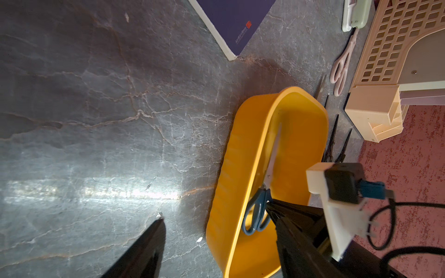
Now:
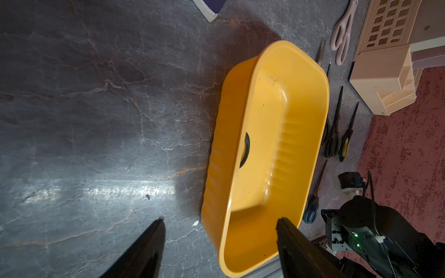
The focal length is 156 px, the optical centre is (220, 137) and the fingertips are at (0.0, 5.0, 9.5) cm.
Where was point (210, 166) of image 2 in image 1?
[218, 186]
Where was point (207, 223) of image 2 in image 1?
[211, 239]
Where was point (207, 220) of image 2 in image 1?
[212, 236]
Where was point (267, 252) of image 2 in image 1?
[264, 271]
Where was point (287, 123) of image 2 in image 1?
[289, 150]
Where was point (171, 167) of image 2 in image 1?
[184, 187]
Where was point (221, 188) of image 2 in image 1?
[229, 207]
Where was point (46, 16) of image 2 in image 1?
[98, 57]
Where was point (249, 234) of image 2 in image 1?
[248, 251]
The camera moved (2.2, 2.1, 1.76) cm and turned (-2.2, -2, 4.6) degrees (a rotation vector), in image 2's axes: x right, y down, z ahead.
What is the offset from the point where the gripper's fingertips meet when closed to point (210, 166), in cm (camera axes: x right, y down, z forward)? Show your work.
In image 1: (218, 186)
Lens distortion: small
Without the rotation = (218, 186) rotated by (2.2, 2, -4.6) degrees = (227, 179)
Disparity in x = 227 - 210 = 17 px
Pixels from centre = 227 - 220 = 7 px
Depth = (focal length * move right - pixels from centre * move ahead) / disparity = (156 * 2.2 - 7 * 1.76) / 17 = (343.2 - 12.32) / 17 = 330.88 / 17 = 19.5 cm
Right of the camera ~ -1.3 cm
Down from the camera ~ 3.4 cm
From the fingertips = (right, down, depth) - fingertips = (-1.3, 3.4, 19.5) - (0.0, 5.0, 9.5) = (-1.3, -1.6, 10.0) cm
Between the fingers? no
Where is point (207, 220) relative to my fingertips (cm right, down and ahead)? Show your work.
In image 1: (212, 236)
Lens distortion: small
Without the rotation = (212, 236) rotated by (2.2, 2, -4.6) degrees = (225, 228)
Disparity in x = 225 - 207 = 18 px
Pixels from centre = 225 - 220 = 5 px
Depth = (focal length * move right - pixels from centre * move ahead) / disparity = (156 * 2.2 - 5 * 1.76) / 18 = (343.2 - 8.8) / 18 = 334.4 / 18 = 18.6 cm
Right of the camera ~ -1.6 cm
Down from the camera ~ 9.2 cm
From the fingertips = (right, down, depth) - fingertips = (-1.6, 9.2, 18.6) - (0.0, 5.0, 9.5) = (-1.6, 4.2, 9.1) cm
Between the fingers? no
